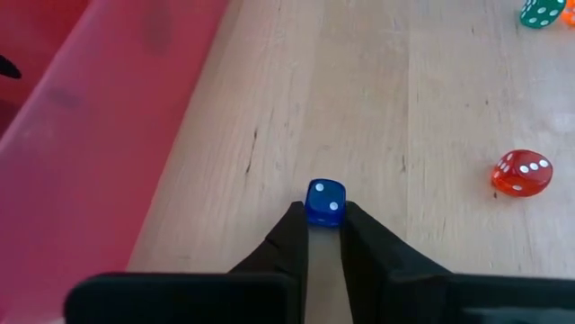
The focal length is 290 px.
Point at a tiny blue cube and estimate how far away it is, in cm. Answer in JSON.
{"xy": [324, 202], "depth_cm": 9.9}
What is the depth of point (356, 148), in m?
0.12
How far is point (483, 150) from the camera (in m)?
0.13
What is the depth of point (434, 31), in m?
0.16
